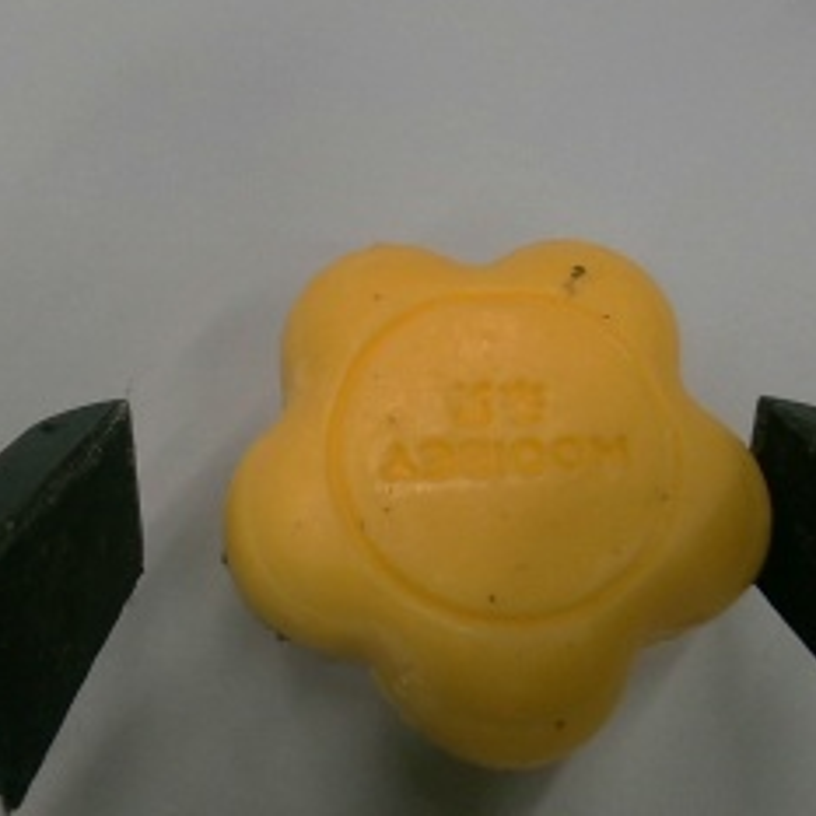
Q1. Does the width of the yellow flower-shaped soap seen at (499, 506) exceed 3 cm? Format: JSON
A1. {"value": true}

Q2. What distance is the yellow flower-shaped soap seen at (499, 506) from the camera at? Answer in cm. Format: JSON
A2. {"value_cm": 8.2}

